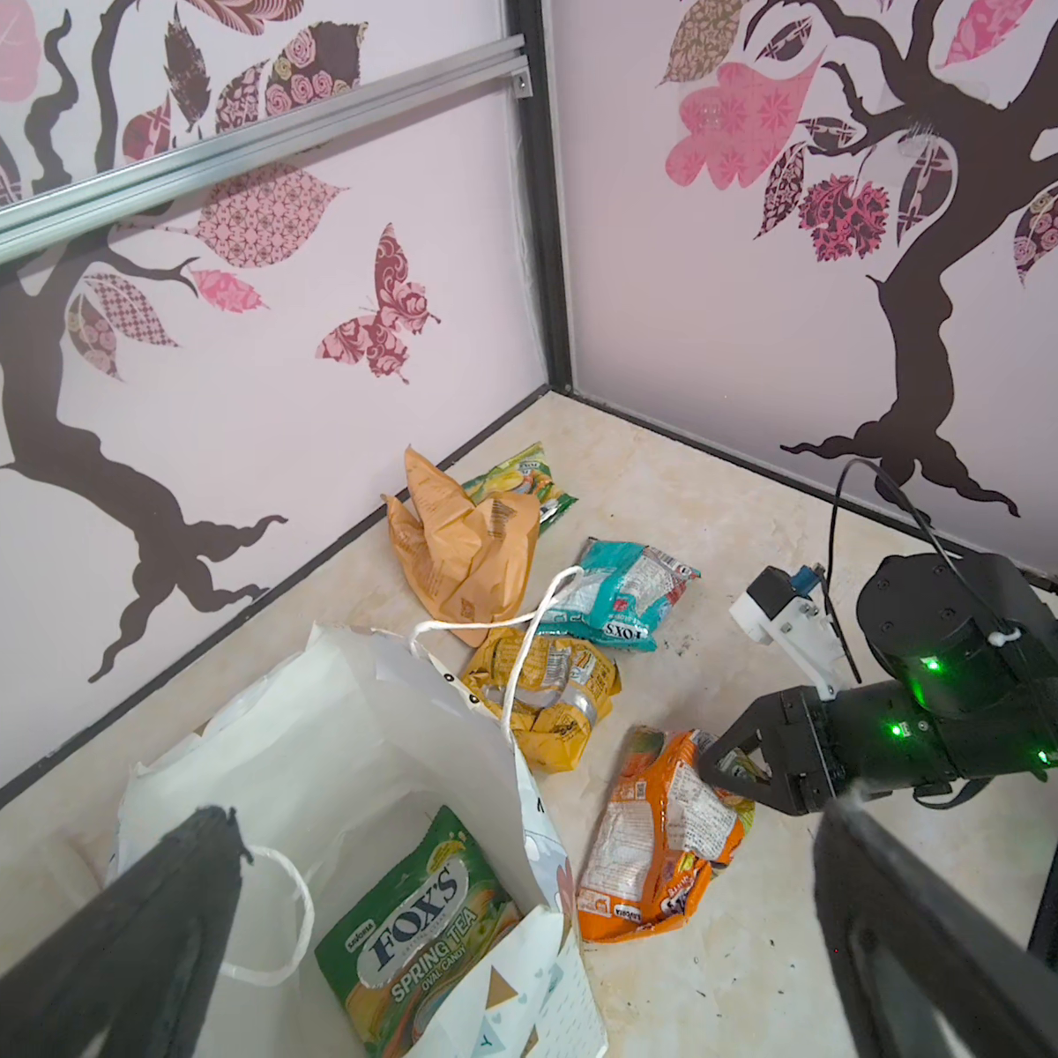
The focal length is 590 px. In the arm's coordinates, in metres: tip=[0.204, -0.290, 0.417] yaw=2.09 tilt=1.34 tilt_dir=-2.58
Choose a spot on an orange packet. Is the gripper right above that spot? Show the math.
Orange packet: pixel (670, 831)
Spot straight below the gripper: below the image
Error right in the image ~ 0.062 m
Error up in the image ~ 0.142 m
Image right, in the arm's axes = (cos(yaw), sin(yaw)) = (cos(2.09), sin(2.09)) = (-0.496, 0.868)
Image up, in the arm's axes = (-sin(yaw), cos(yaw)) = (-0.868, -0.496)
Move = error right * image right + error up * image up = 0.062 * (-0.496, 0.868) + 0.142 * (-0.868, -0.496) = (-0.154, -0.017) m
New position = tip + move = (0.204, -0.290) + (-0.154, -0.017) = (0.050, -0.307) m
Length of the move = sqrt((-0.154)**2 + (-0.017)**2) = 0.155 m
Lined up (within 0.02 m)? 0.155 >= 0.02, so no
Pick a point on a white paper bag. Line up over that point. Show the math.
White paper bag: pixel (353, 743)
Spot straight below the gripper: below the image
Error right in the image ~ -0.144 m
Error up in the image ~ 0.167 m
Image right, in the arm's axes = (cos(yaw), sin(yaw)) = (cos(2.09), sin(2.09)) = (-0.496, 0.868)
Image up, in the arm's axes = (-sin(yaw), cos(yaw)) = (-0.868, -0.496)
Move = error right * image right + error up * image up = -0.144 * (-0.496, 0.868) + 0.167 * (-0.868, -0.496) = (-0.074, -0.208) m
New position = tip + move = (0.204, -0.290) + (-0.074, -0.208) = (0.130, -0.498) m
Length of the move = sqrt((-0.074)**2 + (-0.208)**2) = 0.221 m
Lined up to begin with (within 0.02 m)? 0.221 >= 0.02, so no
